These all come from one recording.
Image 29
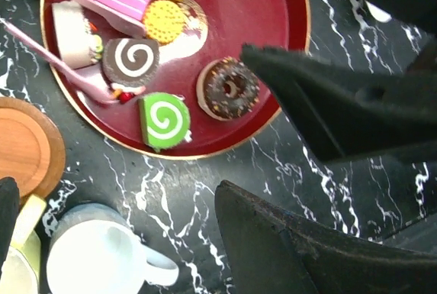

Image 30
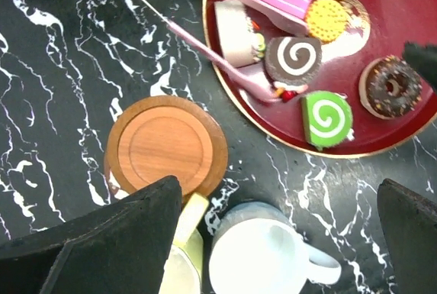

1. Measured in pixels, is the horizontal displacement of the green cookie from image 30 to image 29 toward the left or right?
Left
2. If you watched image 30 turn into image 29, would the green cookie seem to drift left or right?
Left
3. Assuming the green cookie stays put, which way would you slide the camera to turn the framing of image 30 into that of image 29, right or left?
Right
